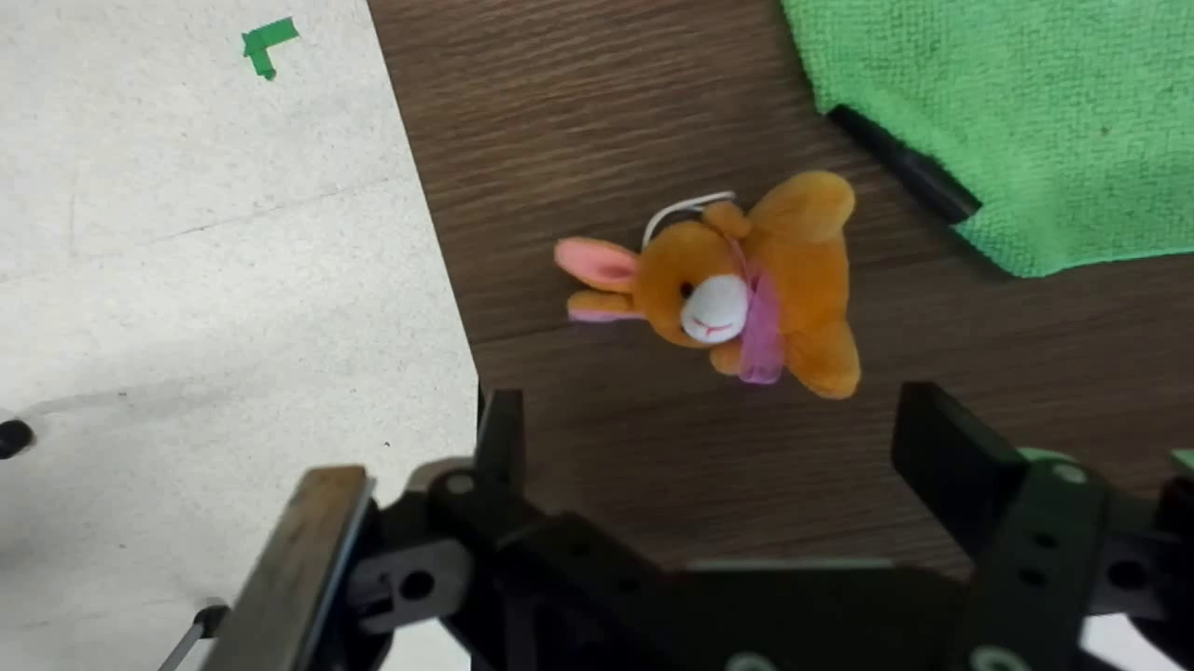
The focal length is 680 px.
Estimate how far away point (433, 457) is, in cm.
112.5
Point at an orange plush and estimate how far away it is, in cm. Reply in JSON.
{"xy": [735, 282], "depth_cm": 18.2}
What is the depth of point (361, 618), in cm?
10.6
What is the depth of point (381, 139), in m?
0.924
